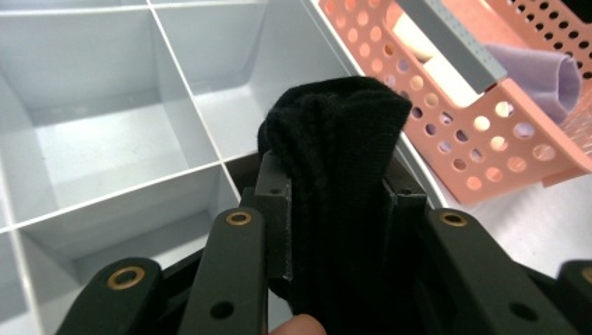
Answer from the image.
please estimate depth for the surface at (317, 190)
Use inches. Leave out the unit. 3.4
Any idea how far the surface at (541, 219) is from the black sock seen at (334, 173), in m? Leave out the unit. 0.247
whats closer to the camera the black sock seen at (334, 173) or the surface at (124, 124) black sock seen at (334, 173)
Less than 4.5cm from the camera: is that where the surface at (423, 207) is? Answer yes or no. no
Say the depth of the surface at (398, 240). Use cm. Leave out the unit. 8.1
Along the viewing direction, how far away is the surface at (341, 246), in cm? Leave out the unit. 8.9
